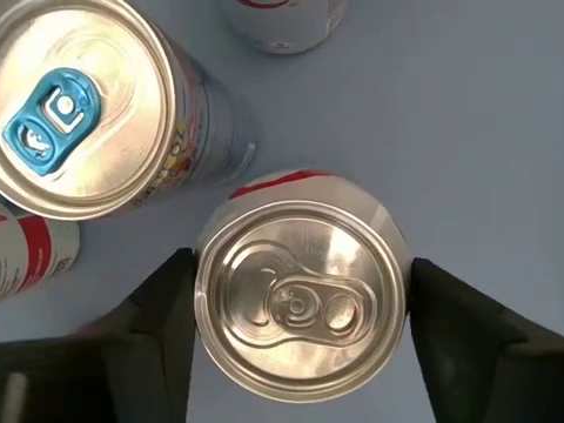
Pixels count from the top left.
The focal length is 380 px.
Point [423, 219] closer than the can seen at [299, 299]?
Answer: nope
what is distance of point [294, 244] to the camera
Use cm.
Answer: Roughly 9.7 centimetres from the viewpoint.
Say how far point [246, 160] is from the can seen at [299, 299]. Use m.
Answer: I get 0.114 metres.
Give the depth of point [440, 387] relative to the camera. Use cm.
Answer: It's 8.6 centimetres away.
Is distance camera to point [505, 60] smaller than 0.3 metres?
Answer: yep
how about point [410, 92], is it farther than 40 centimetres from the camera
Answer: nope
